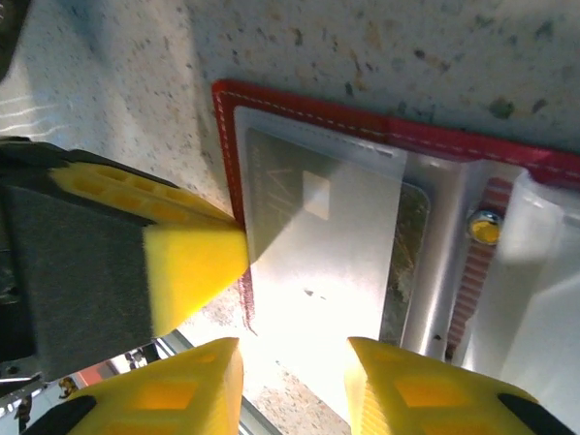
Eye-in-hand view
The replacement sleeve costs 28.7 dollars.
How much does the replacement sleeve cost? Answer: The replacement sleeve costs 28.7 dollars.
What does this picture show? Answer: A close-up of an open red-edged holder with clear plastic sleeves and cards inside, lying on a speckled surface with yellow and black gripper parts around it.
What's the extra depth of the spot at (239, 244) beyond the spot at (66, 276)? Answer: 25 millimeters
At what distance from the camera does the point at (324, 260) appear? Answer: 99 millimeters
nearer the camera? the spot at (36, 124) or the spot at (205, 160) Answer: the spot at (205, 160)
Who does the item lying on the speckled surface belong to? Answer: I can't tell from the photo who owns it.
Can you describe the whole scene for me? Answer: A red-edged holder with light stitching and clear plastic sleeves lies open on a pale speckled surface, with card-like pieces tucked inside. Yellow gripper fingers reach in from the bottom, and a black and yellow gripper part sits at the left. Bright light washes out part of the holder, and some metal and cables show in the lower left corner.
